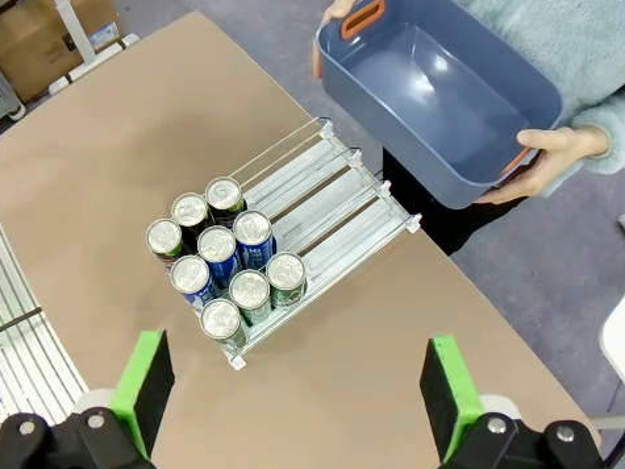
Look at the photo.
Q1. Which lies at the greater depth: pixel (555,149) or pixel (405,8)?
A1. pixel (405,8)

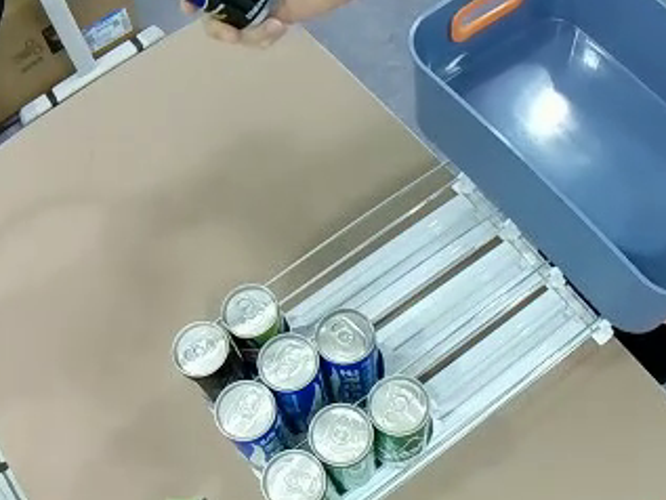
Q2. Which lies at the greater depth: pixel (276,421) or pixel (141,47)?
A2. pixel (141,47)

